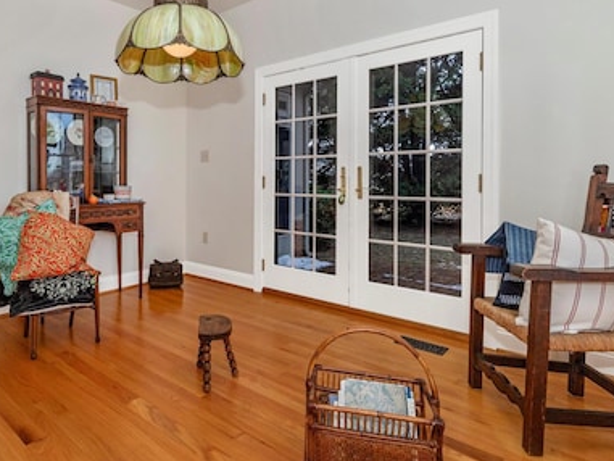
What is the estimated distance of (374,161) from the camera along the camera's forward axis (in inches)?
128

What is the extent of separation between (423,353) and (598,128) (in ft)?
5.25

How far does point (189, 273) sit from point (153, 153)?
1.34 metres

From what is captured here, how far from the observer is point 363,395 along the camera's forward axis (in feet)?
5.51

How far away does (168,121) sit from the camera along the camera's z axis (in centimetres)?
416

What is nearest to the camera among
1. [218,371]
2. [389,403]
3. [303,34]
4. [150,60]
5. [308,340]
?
[389,403]

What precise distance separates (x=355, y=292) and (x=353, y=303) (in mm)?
93

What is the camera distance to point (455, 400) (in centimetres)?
231

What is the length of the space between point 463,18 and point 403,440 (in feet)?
8.26

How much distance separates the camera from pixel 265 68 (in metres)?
3.73

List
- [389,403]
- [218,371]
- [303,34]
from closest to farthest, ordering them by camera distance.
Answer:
[389,403] < [218,371] < [303,34]

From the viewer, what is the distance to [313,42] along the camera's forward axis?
11.3 ft

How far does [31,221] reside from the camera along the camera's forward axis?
2384 millimetres

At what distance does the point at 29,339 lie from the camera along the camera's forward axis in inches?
103

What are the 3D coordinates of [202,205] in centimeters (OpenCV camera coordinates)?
(-113, -28, 433)

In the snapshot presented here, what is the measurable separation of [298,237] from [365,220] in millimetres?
687

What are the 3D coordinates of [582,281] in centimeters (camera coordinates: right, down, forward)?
(98, 17, 179)

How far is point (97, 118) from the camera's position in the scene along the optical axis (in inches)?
131

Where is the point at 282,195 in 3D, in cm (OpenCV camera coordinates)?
(-25, -33, 383)

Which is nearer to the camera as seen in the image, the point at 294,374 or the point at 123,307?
the point at 294,374

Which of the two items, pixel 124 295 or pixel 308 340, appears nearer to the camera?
pixel 308 340

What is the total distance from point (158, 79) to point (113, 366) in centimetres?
161

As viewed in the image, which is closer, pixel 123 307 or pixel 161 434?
pixel 161 434
